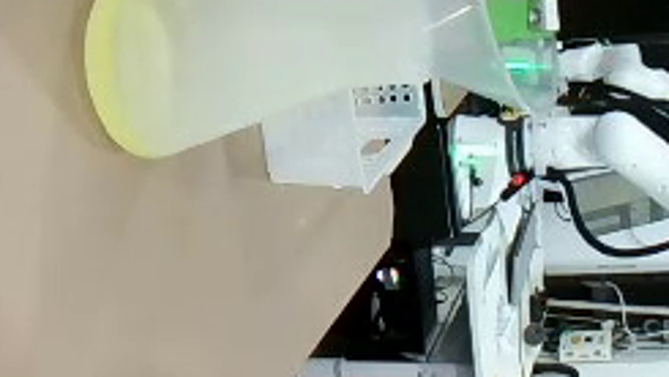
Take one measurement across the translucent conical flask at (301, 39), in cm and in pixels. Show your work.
True size: about 22.4 cm
Edge pixels: (85, 67), (529, 10)
Size in the image = sqrt((529 - 85)^2 + (67 - 10)^2) = 448 px
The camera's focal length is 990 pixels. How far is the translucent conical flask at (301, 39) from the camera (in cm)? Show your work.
Depth = focal length * true size / size in the image = 990 * 22.4 / 448 = 49.5 cm
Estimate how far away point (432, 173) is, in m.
1.957
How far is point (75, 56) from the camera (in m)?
0.465
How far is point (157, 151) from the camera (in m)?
0.511
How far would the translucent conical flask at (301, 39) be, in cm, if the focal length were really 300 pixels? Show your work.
Depth = focal length * true size / size in the image = 300 * 22.4 / 448 = 15.0 cm
